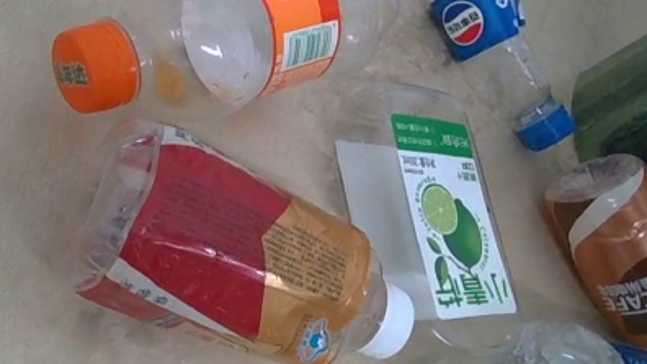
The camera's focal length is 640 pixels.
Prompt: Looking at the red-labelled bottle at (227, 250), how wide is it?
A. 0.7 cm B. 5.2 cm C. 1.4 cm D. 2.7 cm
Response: B

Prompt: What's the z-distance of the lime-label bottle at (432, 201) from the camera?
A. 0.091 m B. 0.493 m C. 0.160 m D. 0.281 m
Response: D

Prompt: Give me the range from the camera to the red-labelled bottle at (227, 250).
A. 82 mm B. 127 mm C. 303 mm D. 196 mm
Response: D

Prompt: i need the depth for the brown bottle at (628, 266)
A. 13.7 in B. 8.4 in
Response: A

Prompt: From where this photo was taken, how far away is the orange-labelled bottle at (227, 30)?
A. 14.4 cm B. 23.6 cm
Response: B

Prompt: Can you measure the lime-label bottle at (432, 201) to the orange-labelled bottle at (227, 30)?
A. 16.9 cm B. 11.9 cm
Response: B

